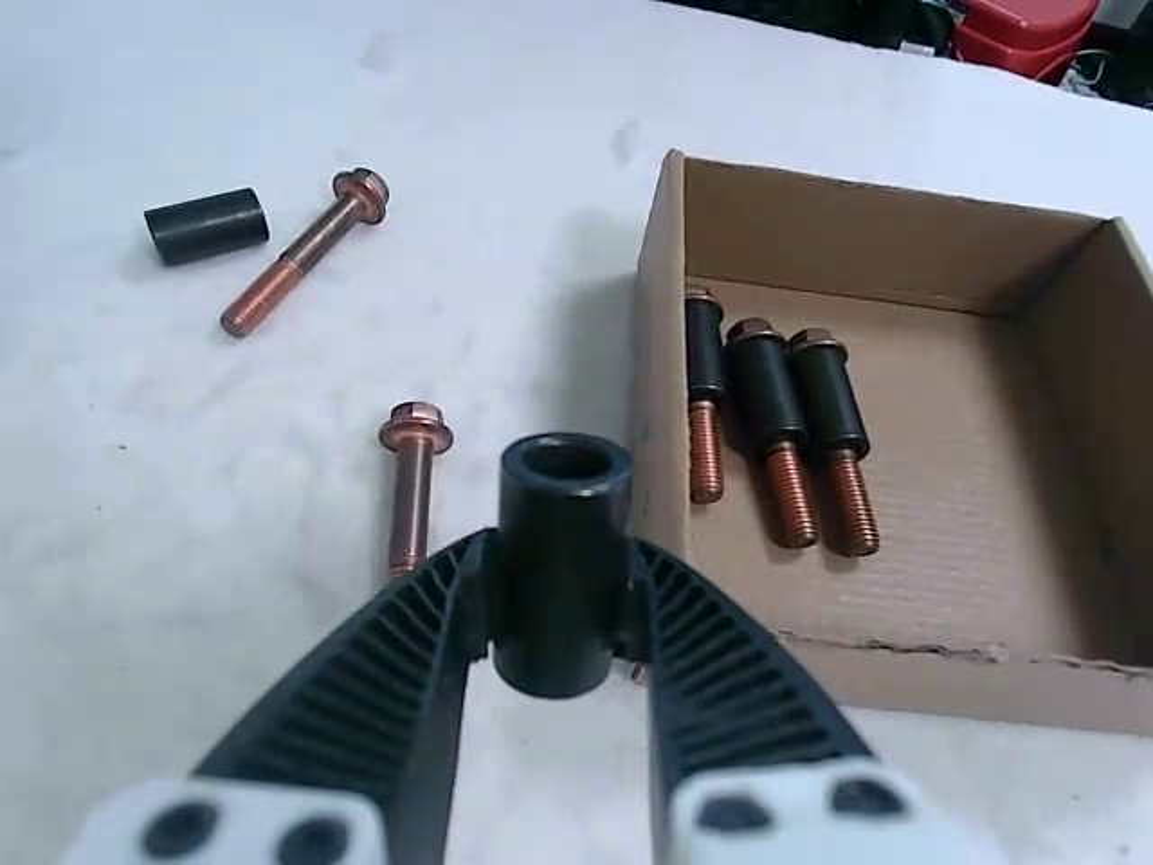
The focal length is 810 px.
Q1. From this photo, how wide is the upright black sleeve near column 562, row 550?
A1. 2.1 cm

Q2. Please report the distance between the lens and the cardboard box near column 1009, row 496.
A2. 28.7 cm

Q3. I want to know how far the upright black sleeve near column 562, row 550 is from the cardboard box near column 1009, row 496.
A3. 22.6 cm

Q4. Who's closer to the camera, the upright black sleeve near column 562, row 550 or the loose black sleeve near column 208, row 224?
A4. the upright black sleeve

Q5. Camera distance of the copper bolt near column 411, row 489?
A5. 24.2 cm

